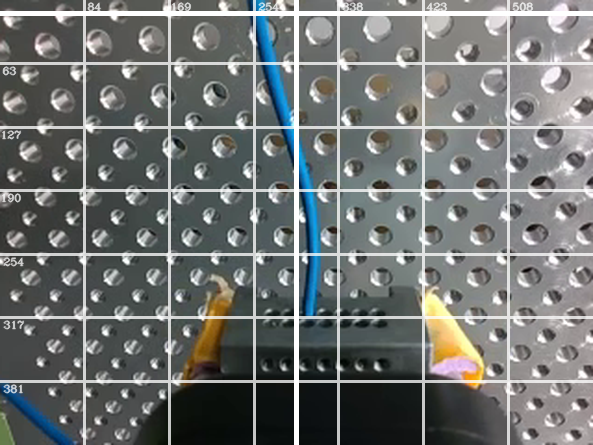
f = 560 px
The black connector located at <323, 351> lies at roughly 105 millimetres from the camera.
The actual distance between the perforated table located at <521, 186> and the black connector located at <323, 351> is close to 138 millimetres.
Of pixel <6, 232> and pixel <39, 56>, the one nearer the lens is pixel <39, 56>.
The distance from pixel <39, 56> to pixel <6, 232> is 83 millimetres.
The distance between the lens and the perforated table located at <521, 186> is 211 millimetres.
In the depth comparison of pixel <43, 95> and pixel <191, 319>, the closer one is pixel <43, 95>.
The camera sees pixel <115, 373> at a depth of 283 millimetres.
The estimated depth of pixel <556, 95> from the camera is 194 millimetres.
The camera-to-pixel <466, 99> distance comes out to 199 millimetres.
